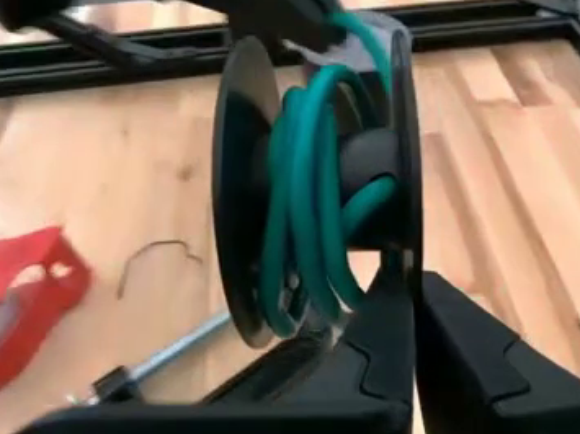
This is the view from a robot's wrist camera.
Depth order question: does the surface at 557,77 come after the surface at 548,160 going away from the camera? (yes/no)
Yes
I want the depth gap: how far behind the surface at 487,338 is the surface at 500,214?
35.4 centimeters
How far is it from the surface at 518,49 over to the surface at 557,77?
6.3 centimeters
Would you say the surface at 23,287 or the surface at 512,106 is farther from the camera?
The surface at 512,106
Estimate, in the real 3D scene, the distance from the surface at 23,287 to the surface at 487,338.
37.7 centimeters
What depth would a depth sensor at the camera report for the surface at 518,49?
57.0 centimeters
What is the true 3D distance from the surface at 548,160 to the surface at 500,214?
8.4 centimeters
